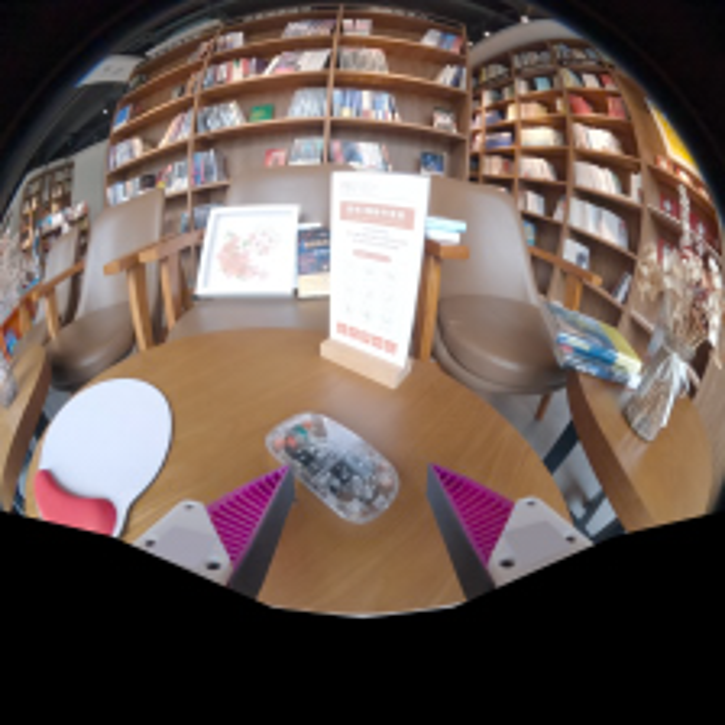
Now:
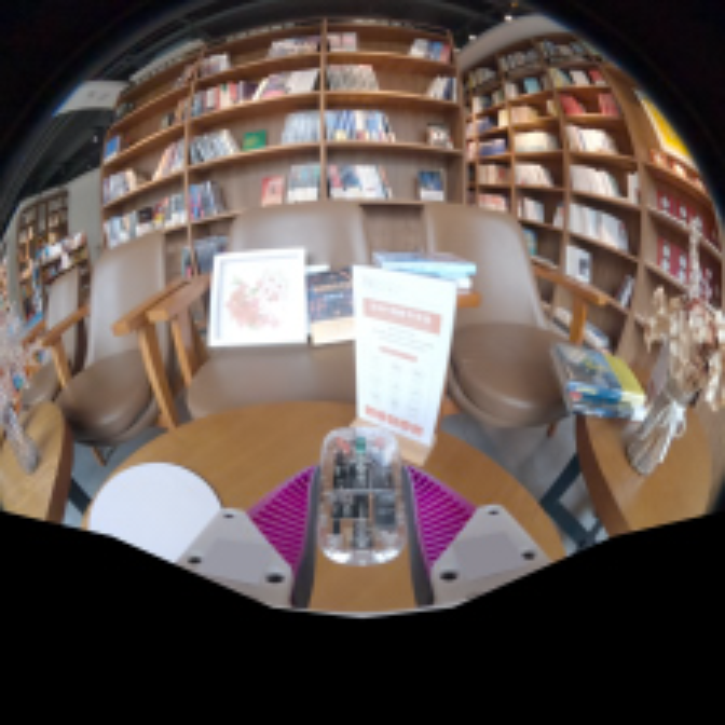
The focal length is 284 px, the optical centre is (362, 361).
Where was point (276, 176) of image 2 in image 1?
[280, 148]
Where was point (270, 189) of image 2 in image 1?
[272, 160]
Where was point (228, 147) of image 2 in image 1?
[234, 118]
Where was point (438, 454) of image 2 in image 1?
[413, 380]
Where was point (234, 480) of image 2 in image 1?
[192, 392]
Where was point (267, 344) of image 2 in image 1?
[253, 295]
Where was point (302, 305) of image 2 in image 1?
[291, 259]
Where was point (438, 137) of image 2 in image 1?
[443, 121]
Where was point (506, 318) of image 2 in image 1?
[498, 292]
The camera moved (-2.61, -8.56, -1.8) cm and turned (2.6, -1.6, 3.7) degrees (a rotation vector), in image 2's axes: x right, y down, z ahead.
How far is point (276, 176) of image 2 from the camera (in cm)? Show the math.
In image 1: (280, 148)
Lens distortion: too large to triangulate
Estimated depth: about 155.3 cm
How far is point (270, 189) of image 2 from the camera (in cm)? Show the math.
In image 1: (272, 160)
Lens distortion: too large to triangulate
Estimated depth: about 157.9 cm
